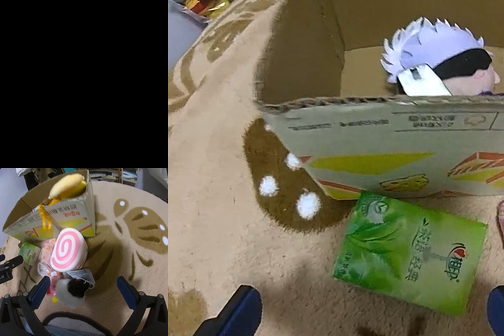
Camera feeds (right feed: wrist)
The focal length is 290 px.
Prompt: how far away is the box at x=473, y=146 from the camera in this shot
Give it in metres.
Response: 0.116 m

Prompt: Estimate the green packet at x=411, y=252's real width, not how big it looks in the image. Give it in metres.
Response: 0.052 m

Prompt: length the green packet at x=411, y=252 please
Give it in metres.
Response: 0.075 m

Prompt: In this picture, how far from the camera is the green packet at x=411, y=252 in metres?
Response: 0.150 m

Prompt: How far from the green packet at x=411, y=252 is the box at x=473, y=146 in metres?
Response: 0.064 m

